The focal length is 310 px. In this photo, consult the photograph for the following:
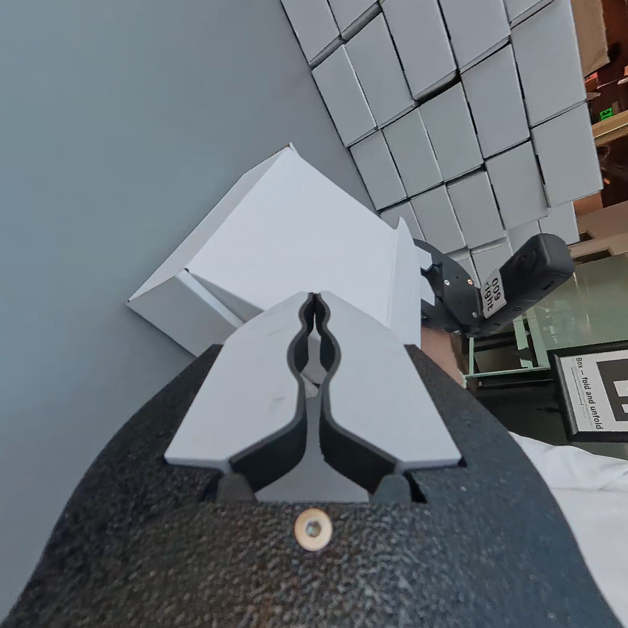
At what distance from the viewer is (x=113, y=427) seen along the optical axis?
0.143 meters

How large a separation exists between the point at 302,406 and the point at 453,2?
47.7 centimetres

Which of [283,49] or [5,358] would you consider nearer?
[5,358]

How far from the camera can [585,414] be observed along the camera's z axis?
0.693 m

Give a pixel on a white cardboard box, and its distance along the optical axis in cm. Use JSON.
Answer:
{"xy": [286, 240], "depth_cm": 17.6}

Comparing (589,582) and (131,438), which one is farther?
(131,438)

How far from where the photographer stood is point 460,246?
0.490 meters

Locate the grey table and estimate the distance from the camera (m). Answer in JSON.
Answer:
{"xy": [69, 152], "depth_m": 0.158}

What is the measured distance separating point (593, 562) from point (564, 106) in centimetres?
52.5

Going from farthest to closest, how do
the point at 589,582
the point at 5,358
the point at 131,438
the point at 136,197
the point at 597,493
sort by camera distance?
the point at 597,493 > the point at 136,197 > the point at 5,358 > the point at 131,438 > the point at 589,582

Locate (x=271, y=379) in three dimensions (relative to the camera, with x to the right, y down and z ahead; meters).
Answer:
(-0.012, 0.018, 0.081)

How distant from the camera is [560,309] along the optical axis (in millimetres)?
3812

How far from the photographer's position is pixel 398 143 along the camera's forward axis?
0.445m

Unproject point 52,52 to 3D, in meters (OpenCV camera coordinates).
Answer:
(-0.138, -0.137, 0.165)

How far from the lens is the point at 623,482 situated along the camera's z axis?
40.7cm

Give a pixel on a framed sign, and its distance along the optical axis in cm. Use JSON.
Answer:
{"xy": [621, 385], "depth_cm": 68.5}

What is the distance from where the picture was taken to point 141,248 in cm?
17.6

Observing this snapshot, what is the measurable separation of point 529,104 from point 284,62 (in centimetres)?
29.9

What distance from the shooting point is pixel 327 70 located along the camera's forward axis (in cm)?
42.1

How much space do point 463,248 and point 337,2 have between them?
36.8 cm
